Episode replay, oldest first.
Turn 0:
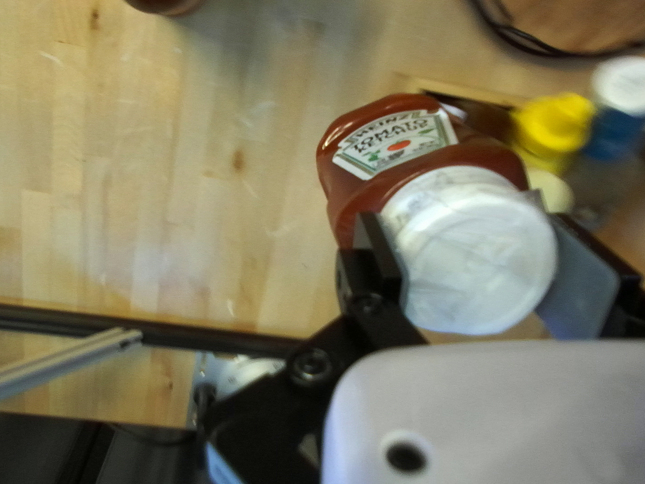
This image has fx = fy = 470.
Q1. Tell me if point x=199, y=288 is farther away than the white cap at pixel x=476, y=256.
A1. yes

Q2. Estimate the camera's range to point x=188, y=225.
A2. Estimated at 470 millimeters.

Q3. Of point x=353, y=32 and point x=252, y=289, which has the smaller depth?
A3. point x=353, y=32

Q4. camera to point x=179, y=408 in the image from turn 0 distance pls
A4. Maybe 565 millimeters.

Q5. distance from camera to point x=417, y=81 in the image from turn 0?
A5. 412 millimeters from the camera.

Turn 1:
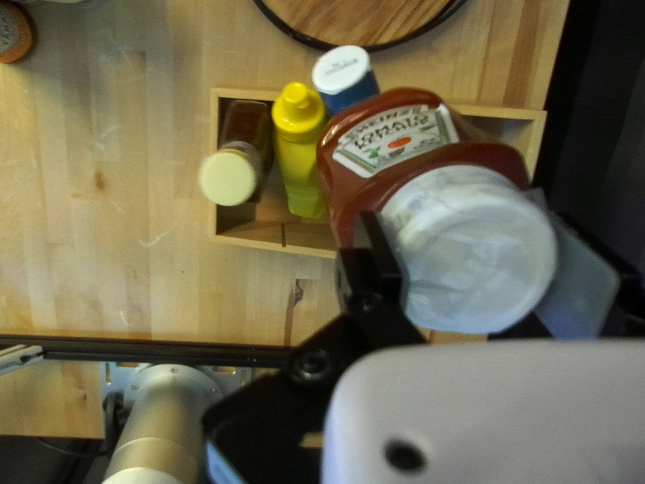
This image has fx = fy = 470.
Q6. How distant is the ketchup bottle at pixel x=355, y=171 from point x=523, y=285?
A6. About 71 millimeters apart.

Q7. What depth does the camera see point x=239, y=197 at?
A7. The camera is 291 millimeters from point x=239, y=197.

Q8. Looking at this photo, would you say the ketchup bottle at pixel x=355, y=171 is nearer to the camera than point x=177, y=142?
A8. yes

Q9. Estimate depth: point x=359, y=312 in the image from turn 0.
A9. Roughly 121 millimeters from the viewpoint.

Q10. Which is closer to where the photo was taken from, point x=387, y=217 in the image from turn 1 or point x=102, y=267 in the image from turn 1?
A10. It's point x=387, y=217 in the image from turn 1.

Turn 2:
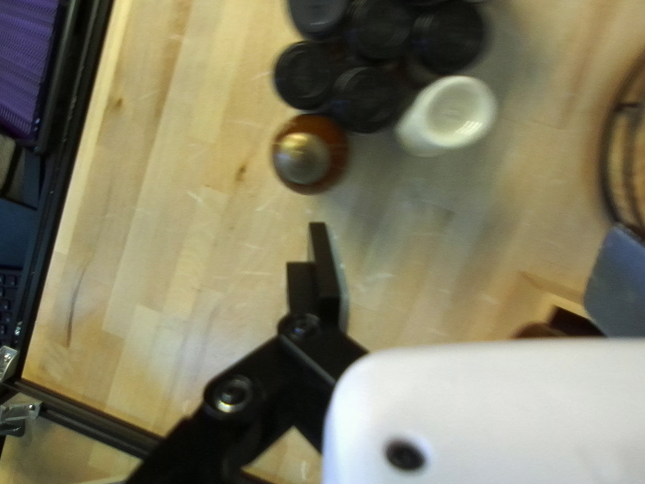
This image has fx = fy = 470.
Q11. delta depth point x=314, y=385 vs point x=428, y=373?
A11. Around 20 millimeters, I think.

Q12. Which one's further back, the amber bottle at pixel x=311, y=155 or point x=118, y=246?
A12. Point x=118, y=246, it's more distant.

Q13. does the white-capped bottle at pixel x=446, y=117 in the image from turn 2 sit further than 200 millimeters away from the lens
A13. yes

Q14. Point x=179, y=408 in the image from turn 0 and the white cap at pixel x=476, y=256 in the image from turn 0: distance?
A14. 515 millimeters or so.

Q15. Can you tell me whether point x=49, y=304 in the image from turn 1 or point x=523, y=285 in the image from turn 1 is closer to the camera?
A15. Point x=523, y=285 in the image from turn 1 sits closer.

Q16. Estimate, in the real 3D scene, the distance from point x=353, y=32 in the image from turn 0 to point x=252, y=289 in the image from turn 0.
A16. Just about 276 millimeters.

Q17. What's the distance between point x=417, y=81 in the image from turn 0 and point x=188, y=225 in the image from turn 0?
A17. roughly 255 millimeters

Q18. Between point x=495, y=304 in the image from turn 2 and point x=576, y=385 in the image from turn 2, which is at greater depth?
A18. Point x=495, y=304 in the image from turn 2 is further.

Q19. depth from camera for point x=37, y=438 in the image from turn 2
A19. Close to 505 millimeters.

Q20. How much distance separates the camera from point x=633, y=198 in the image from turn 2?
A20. The depth is 400 millimeters.

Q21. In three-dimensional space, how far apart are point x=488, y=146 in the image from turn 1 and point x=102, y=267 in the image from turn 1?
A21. I get 473 millimeters.

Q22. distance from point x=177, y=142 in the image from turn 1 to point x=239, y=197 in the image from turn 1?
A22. I'd say 229 millimeters.

